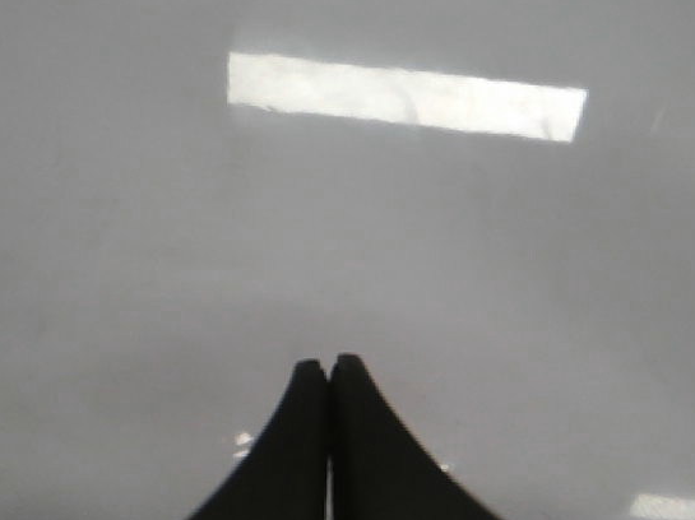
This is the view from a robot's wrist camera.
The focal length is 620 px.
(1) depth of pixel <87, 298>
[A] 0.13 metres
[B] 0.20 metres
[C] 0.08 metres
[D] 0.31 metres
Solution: B
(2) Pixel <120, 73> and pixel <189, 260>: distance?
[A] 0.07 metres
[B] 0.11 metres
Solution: A
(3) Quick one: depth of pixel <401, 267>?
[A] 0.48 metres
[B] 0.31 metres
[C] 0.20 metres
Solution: C
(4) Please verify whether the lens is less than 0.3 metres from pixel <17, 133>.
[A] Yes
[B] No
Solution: A
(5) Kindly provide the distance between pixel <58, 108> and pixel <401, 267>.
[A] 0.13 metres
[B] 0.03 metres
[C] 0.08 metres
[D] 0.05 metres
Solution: A
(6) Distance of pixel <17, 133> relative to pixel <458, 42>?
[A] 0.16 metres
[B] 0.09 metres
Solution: A
